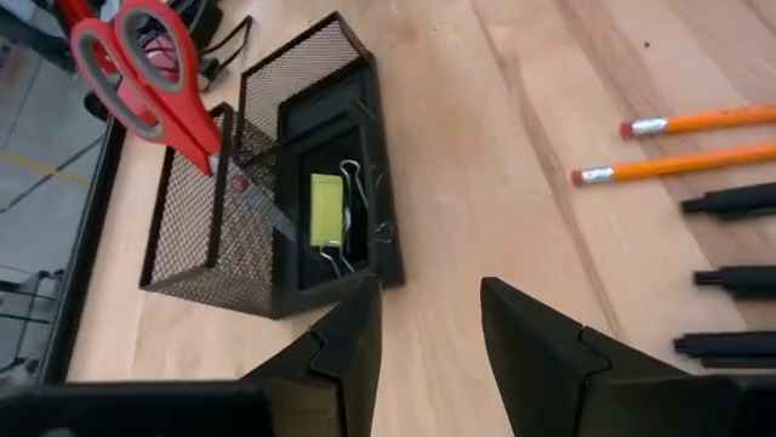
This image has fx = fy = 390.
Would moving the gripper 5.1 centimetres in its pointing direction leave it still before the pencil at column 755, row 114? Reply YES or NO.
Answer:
YES
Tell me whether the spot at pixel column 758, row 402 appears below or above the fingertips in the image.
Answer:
below
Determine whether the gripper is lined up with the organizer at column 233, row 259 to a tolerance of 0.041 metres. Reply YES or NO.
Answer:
NO
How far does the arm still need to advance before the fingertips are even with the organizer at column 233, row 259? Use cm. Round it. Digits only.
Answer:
9
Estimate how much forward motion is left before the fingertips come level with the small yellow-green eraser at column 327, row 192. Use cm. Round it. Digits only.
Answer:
16
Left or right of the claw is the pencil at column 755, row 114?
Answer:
right
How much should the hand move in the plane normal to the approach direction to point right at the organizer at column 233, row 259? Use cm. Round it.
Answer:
9 to the left / 3 down
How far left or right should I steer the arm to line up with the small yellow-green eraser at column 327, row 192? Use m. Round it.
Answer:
0.05 to the left
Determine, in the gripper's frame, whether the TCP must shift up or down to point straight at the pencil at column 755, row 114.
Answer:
up
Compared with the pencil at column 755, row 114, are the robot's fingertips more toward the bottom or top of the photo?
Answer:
bottom
